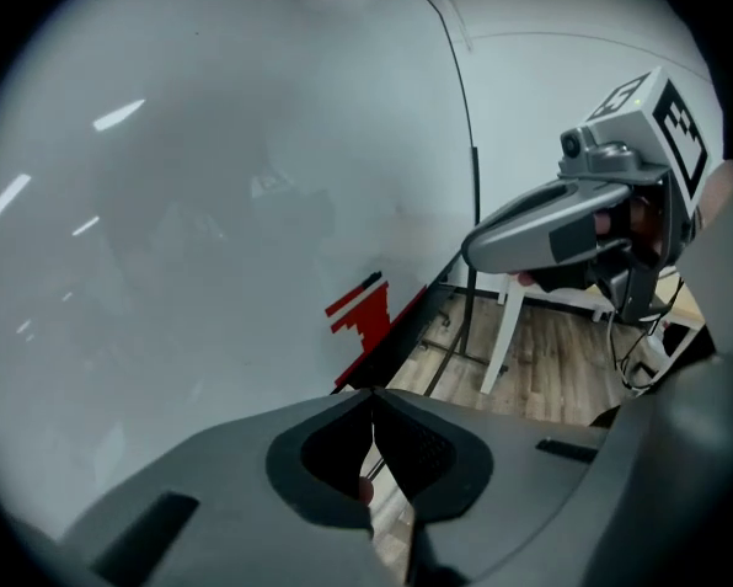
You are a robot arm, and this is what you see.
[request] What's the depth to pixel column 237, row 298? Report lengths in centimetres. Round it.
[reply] 12
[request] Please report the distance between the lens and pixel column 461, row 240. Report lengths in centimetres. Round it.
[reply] 52
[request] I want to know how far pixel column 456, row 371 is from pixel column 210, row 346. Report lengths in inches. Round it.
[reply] 48
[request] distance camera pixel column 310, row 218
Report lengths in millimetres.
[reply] 148
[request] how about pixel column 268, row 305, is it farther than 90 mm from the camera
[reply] yes
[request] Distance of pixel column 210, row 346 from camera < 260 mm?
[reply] yes
